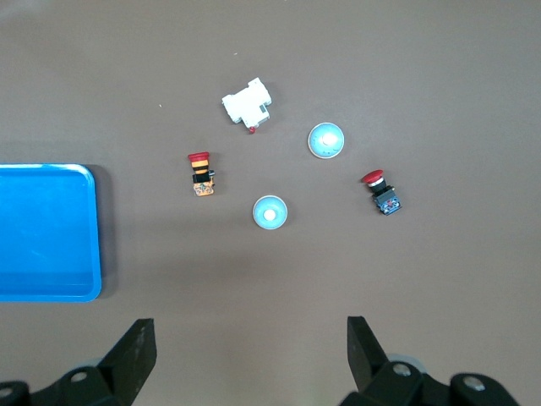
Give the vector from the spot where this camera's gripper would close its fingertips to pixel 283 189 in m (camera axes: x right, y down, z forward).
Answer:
(0.032, -0.087, 0.449)

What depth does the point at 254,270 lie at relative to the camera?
63.3 centimetres

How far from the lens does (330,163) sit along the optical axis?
604mm

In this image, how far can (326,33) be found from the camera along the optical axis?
22.70 inches

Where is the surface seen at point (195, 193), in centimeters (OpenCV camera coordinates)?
(-14.5, -2.1, 61.8)

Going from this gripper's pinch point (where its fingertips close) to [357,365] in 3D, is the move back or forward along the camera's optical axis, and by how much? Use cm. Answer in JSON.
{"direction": "back", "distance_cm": 3.3}

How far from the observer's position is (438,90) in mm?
581

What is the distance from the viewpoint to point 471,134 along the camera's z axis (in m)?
0.587

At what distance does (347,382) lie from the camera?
2.148ft

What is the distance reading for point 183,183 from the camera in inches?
24.29

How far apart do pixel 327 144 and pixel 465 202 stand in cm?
28.5

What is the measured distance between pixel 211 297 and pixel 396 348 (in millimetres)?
379

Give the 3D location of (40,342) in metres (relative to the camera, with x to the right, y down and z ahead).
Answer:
(-0.478, 0.283, 0.666)

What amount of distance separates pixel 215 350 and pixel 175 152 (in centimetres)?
39.9

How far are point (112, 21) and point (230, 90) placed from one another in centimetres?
24.6

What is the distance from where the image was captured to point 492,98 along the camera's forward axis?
579 millimetres

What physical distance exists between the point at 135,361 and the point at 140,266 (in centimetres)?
55.5

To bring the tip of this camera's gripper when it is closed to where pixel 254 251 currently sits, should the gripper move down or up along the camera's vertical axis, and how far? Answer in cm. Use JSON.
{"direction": "down", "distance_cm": 3.1}

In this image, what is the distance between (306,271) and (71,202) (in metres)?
0.472

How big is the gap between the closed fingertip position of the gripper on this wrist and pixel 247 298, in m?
0.494

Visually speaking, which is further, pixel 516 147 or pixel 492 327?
pixel 492 327

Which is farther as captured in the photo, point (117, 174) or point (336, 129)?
point (117, 174)

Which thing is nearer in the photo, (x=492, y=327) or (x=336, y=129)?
(x=336, y=129)

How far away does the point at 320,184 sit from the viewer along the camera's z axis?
60.9 centimetres

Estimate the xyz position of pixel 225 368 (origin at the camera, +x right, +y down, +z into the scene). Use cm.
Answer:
(-9.5, 33.3, 66.0)
